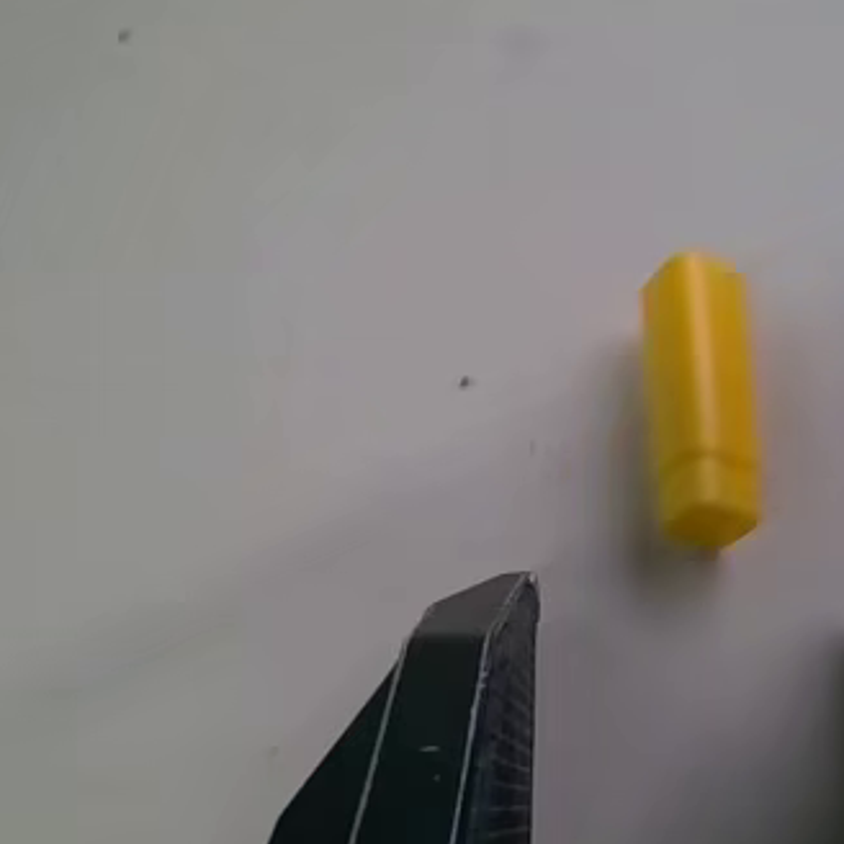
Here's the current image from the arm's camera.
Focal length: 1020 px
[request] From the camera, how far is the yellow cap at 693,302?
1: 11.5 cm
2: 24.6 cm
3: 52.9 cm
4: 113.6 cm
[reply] 1
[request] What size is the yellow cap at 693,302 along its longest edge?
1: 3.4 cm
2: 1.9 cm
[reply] 1
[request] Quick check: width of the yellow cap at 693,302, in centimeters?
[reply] 1.2 cm
